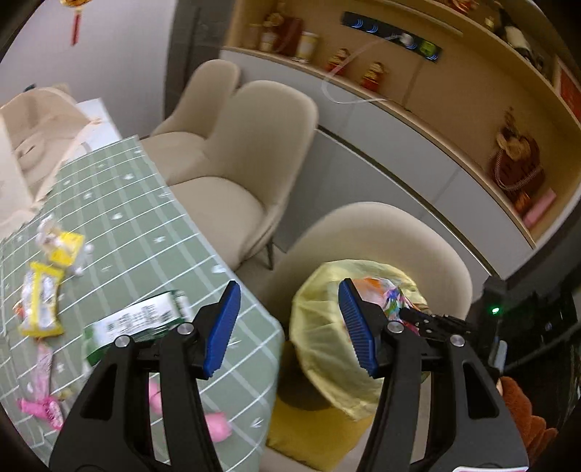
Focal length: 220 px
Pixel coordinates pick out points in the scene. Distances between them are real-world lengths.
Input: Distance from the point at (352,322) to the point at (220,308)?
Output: About 62 millimeters.
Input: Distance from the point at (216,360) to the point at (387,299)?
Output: About 278 millimeters.
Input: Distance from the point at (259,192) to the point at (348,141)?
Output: About 408 millimeters.
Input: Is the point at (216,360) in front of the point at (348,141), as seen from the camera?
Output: Yes.
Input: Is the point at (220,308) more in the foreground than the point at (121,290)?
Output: Yes.
